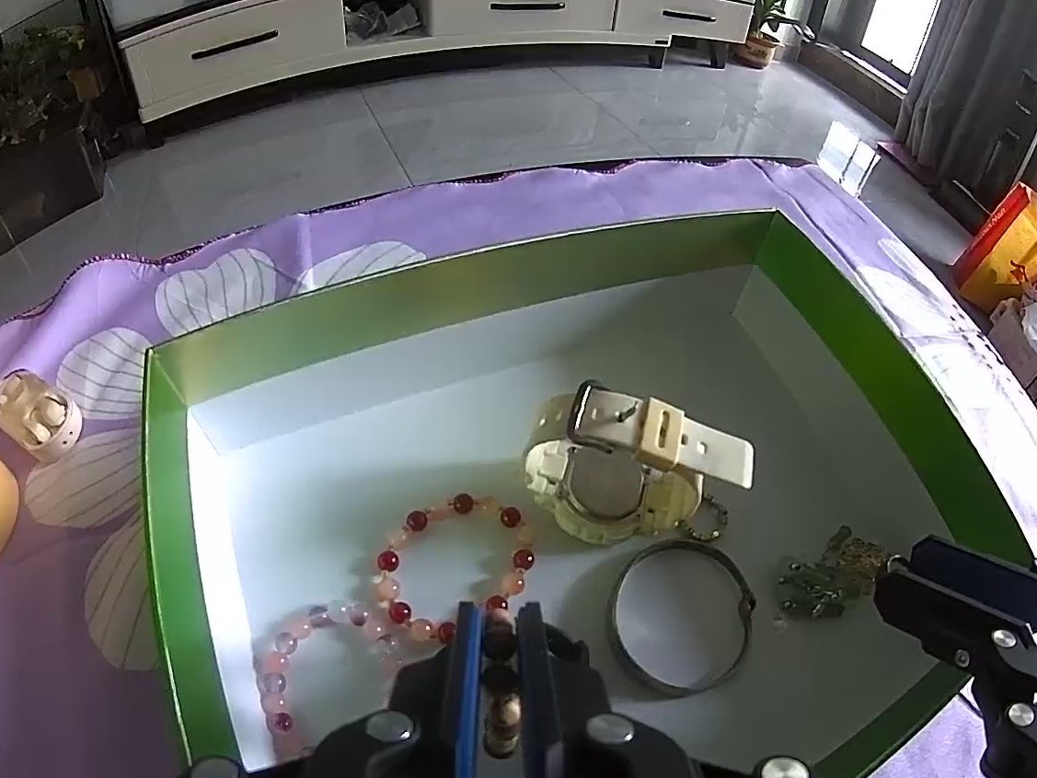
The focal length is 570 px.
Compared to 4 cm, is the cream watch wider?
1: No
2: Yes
2: Yes

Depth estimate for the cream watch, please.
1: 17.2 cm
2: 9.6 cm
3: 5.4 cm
1: 17.2 cm

